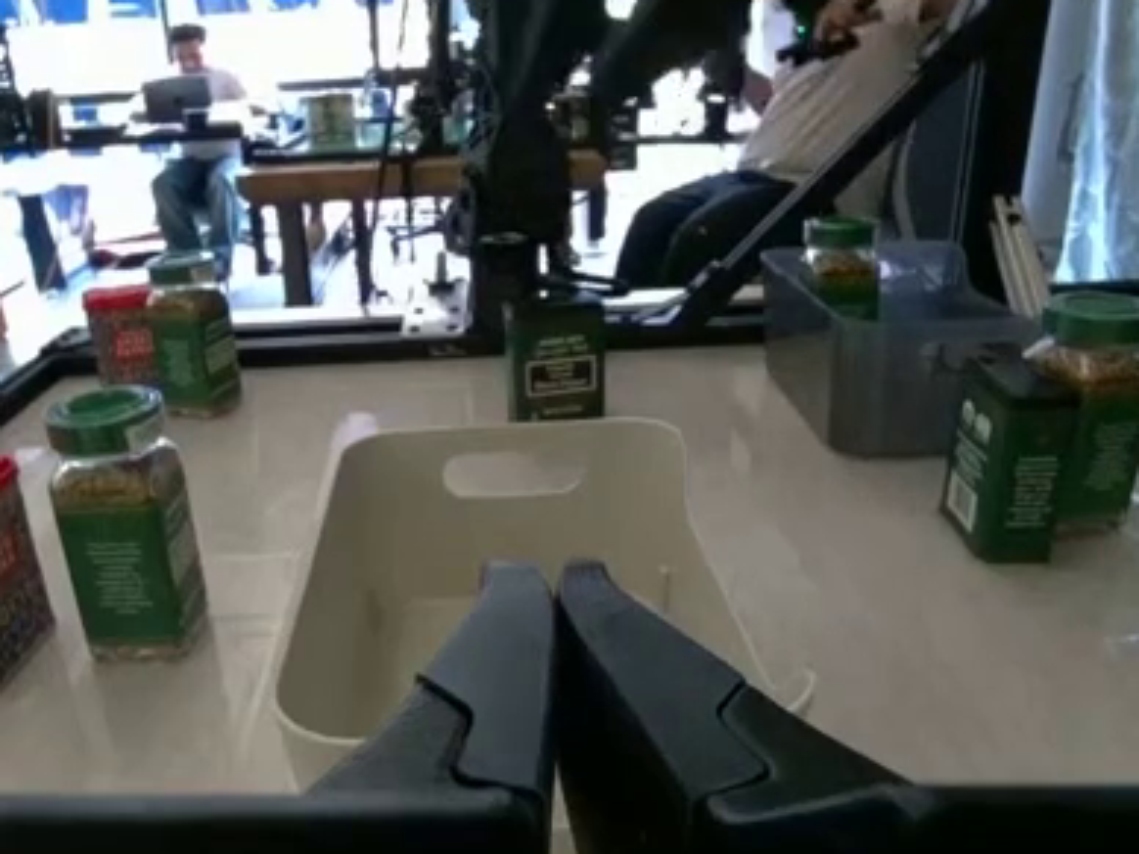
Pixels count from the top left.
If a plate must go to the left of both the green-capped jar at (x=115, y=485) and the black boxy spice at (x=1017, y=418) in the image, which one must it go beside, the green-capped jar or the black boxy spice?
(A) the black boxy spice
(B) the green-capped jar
B
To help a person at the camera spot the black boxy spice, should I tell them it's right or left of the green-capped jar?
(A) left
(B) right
B
